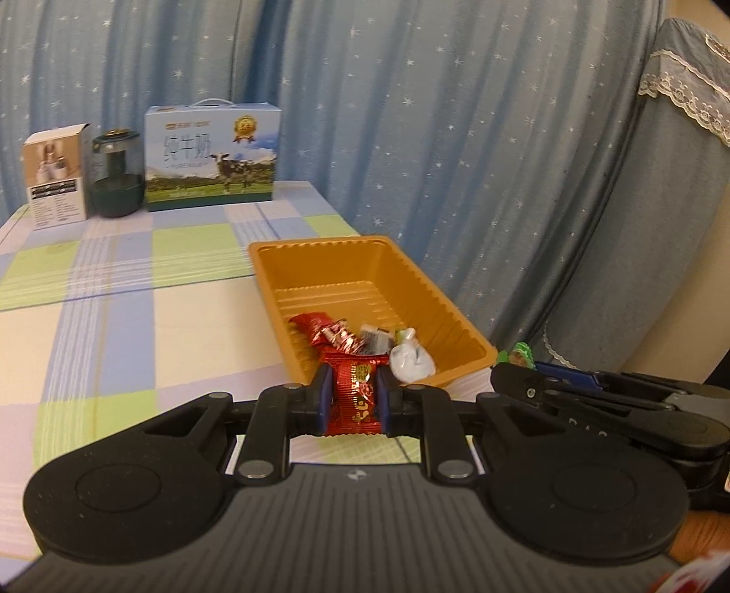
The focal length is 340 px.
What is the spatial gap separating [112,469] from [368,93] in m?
0.92

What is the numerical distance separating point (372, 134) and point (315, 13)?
0.37 metres

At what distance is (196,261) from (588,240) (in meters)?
1.27

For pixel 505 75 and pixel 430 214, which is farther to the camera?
pixel 430 214

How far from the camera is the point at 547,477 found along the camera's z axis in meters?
0.05

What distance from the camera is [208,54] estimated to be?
0.59m

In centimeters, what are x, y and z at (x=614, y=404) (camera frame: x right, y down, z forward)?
(10.4, 4.7, 10.2)

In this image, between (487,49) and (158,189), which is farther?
(487,49)

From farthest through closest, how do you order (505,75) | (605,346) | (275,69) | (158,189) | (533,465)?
(605,346) → (505,75) → (275,69) → (158,189) → (533,465)

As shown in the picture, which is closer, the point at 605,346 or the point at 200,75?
the point at 200,75

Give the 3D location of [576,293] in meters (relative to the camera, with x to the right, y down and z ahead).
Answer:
(0.796, 0.015, 1.056)

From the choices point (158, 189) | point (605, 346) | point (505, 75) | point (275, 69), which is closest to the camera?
point (158, 189)

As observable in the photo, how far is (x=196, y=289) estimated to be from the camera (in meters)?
0.43

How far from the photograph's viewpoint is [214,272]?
1.546 ft

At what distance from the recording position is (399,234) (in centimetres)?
103.8

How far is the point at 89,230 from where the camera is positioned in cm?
49.2

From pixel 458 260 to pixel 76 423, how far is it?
118.8cm

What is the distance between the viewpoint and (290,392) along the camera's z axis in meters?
0.10

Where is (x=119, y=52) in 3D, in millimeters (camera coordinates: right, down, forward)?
(-623, -622, 563)

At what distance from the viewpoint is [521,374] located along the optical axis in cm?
17.1

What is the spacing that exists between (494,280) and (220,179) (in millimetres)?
960

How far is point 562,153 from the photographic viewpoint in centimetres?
86.9

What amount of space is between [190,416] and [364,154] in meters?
0.91
